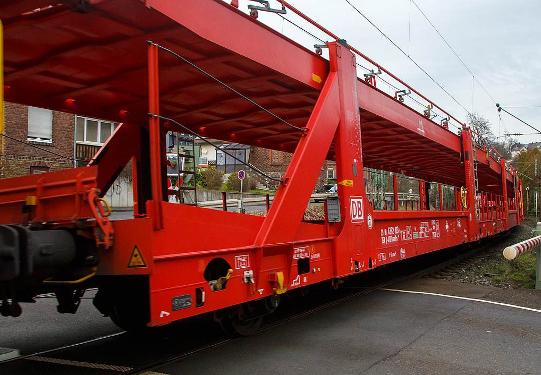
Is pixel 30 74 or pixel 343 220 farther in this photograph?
pixel 343 220

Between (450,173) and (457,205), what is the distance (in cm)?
304

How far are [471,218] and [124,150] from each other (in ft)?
31.7

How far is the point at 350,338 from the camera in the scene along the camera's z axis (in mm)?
5891

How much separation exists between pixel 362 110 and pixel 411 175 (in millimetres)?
10188

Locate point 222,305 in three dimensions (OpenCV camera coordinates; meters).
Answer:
(-0.44, 1.08, 4.47)

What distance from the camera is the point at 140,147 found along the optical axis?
263 inches

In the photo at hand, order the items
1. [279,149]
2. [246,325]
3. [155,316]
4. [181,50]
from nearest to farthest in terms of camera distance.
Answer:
[155,316] → [181,50] → [246,325] → [279,149]

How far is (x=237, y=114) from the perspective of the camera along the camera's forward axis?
24.1 feet

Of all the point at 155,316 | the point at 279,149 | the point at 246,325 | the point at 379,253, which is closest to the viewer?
the point at 155,316

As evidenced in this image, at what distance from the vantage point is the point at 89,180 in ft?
12.5

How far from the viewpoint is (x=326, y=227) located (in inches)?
249

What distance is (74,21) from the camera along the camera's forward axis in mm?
3963

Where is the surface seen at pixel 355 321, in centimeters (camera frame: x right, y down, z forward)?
(115, 183, 680)

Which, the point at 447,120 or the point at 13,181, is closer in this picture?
the point at 13,181

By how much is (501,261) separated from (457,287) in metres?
4.90

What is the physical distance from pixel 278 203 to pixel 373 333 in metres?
2.23

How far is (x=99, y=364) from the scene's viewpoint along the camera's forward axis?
481 cm

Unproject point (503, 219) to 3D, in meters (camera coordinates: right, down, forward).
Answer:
(8.75, 1.19, 19.03)

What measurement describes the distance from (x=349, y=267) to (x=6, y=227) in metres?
4.47

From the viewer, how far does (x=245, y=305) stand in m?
5.58

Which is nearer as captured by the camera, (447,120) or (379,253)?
(379,253)

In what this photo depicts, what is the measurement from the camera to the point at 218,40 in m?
4.42
